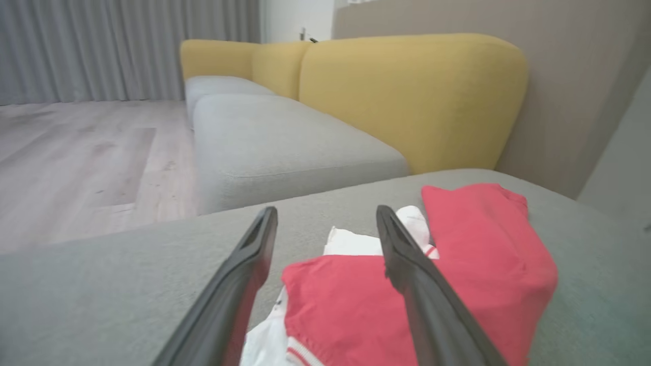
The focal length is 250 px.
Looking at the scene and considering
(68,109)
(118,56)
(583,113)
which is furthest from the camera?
(118,56)

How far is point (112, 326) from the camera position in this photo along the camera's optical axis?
0.18 metres

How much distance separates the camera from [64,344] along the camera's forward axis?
16.1 cm

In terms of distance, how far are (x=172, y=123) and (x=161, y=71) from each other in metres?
1.24

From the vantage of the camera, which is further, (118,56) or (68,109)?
(118,56)

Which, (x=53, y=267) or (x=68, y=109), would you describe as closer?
(x=53, y=267)

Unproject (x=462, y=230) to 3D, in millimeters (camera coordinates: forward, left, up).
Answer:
(259, -144, -37)

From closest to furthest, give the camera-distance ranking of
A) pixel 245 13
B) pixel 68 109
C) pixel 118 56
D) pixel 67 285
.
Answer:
pixel 67 285 < pixel 68 109 < pixel 118 56 < pixel 245 13

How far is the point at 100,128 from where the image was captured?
1.75 meters

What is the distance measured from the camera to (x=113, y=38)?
2412 millimetres

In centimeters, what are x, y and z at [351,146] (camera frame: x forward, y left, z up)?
(69.6, -7.4, 13.4)

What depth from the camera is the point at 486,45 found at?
61.0 centimetres

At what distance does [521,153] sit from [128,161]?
1.75m

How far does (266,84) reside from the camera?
2.01 m

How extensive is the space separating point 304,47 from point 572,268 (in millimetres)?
1581

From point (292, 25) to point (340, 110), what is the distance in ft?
5.17

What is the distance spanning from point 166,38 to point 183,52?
2.043ft

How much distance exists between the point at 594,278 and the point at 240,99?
1271 millimetres

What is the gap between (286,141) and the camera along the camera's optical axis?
0.66m

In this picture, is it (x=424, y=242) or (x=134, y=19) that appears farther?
(x=134, y=19)

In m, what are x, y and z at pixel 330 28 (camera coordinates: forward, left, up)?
(1.636, -0.037, 1.114)

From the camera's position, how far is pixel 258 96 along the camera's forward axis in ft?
4.25

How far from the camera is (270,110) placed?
0.97m
